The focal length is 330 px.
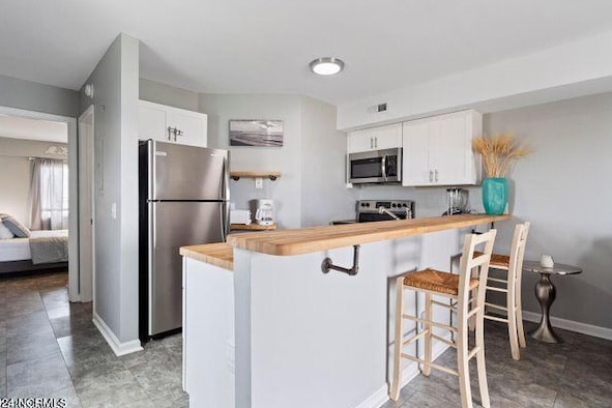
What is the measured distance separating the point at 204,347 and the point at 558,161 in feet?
11.0

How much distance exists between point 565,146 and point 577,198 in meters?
0.48

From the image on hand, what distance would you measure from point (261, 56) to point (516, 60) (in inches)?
85.4

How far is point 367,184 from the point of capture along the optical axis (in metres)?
4.36

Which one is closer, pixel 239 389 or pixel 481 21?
pixel 239 389

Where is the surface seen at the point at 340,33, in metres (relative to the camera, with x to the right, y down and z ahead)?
(0.25, -1.25, 2.39)

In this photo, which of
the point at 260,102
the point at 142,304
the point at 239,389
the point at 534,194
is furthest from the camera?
the point at 260,102

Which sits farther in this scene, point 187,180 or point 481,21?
point 187,180

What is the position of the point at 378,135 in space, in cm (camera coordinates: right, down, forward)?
(89, -84, 399)

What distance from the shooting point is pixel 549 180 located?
10.1 feet

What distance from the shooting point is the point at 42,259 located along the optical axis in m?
4.89

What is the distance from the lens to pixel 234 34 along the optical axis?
2.41 meters

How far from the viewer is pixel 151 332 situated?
8.72 feet

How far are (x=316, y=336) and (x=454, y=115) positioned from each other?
2810 millimetres

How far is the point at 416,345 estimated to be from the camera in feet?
7.19

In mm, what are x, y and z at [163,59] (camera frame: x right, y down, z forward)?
(-1243, -1256, 2831)

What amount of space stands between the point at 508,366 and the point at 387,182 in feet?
7.39

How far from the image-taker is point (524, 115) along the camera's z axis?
322cm

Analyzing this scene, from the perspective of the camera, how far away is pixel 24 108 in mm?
3366

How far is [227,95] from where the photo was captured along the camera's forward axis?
148 inches

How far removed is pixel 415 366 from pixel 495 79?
97.7 inches

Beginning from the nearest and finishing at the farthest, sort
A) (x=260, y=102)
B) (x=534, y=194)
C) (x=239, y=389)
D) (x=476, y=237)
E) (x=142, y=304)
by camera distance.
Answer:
(x=239, y=389)
(x=476, y=237)
(x=142, y=304)
(x=534, y=194)
(x=260, y=102)
